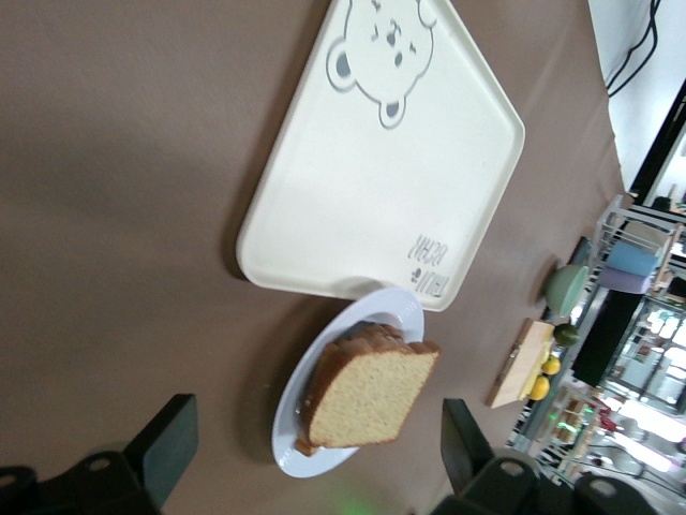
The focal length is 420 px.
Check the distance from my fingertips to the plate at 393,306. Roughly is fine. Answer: Around 28 cm
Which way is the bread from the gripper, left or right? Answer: Right
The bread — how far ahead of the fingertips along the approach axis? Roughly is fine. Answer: Around 20 cm
